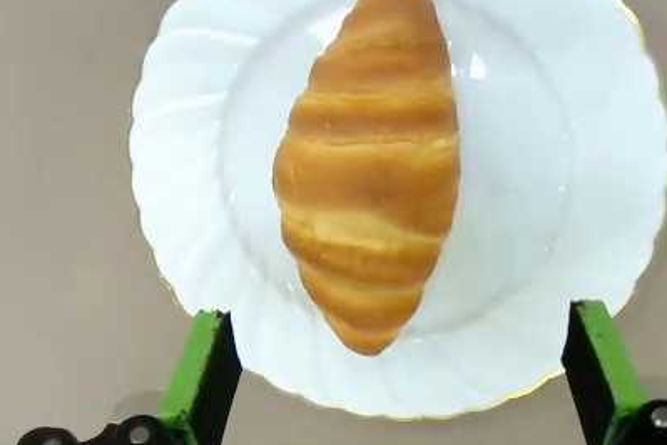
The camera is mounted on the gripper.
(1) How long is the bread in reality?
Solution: I'd put the bread at 12 centimeters.
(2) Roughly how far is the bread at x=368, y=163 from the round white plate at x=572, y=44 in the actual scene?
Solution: Estimated: 9 centimeters.
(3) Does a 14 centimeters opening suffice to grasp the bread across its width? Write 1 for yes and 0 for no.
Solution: 1
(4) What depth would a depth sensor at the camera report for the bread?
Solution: 20 centimeters.
